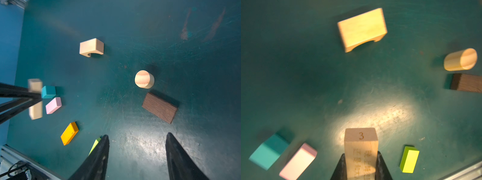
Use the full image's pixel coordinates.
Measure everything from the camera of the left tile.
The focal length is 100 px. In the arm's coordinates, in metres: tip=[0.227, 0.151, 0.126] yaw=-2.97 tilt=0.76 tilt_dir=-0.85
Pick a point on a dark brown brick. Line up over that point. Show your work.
Dark brown brick: at (160, 108)
Spot straight below the gripper: (158, 119)
Error right in the picture ≈ 0.003 m
Error up in the picture ≈ 0.019 m
Picture right, in the arm's axes = (cos(yaw), sin(yaw)) = (cos(-2.97), sin(-2.97)) = (-0.985, -0.171)
Picture up, in the arm's axes = (-sin(yaw), cos(yaw)) = (0.171, -0.985)
Move = error right * picture right + error up * picture up = 0.003 * (-0.985, -0.171) + 0.019 * (0.171, -0.985) = (0.000, -0.019) m
New position = tip + move = (0.227, 0.151) + (0.000, -0.019) = (0.227, 0.132) m
Length of the move = sqrt(0.000^2 + (-0.019)^2) = 0.019 m
Already lined up (within 0.02 m)? 0.019 < 0.02, so yes
